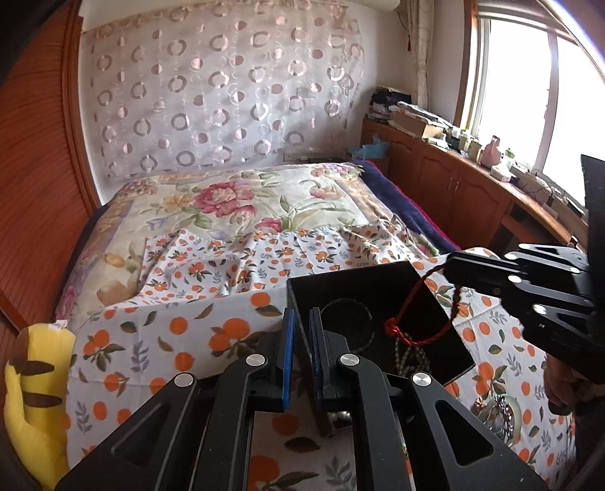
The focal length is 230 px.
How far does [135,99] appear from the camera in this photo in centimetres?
111.2

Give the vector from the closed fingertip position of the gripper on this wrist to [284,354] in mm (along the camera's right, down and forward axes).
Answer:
(-6, 3, -47)

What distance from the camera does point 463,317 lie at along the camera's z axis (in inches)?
9.24

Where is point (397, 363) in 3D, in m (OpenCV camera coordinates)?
(0.091, 0.101, 0.192)

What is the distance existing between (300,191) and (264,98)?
43.76 inches

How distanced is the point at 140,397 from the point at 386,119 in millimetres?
2190

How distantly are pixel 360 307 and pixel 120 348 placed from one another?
0.262 meters

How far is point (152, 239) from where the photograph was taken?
0.695 metres

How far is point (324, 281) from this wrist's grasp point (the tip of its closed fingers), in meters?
0.078

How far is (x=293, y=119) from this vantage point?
1.697 m

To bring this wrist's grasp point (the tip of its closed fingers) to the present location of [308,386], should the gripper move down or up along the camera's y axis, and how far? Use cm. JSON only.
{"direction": "down", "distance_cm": 7.3}

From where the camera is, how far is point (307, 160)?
6.427 feet

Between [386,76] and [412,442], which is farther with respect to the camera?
[386,76]

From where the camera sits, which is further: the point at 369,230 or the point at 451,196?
the point at 451,196

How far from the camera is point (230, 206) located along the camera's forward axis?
2.940 ft

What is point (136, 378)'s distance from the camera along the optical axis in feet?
0.520

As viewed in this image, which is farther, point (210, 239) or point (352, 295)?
point (210, 239)

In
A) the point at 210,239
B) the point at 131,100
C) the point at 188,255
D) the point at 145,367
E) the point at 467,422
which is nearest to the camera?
the point at 467,422

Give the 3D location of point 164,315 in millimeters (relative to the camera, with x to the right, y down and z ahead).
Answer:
(-150, 64, 216)

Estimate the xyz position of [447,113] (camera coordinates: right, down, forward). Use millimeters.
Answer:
(1205, -1191, 1379)

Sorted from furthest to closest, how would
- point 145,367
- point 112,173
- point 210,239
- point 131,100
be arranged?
point 112,173 → point 131,100 → point 210,239 → point 145,367

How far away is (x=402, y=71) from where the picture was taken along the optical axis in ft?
4.953

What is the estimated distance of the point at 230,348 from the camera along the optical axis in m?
0.200

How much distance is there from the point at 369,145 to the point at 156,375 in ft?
6.053

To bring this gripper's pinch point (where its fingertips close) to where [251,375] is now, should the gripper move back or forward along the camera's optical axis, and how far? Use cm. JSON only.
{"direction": "back", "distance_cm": 6.0}

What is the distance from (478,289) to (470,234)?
4.603 feet

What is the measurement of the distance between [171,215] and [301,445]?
0.919 meters
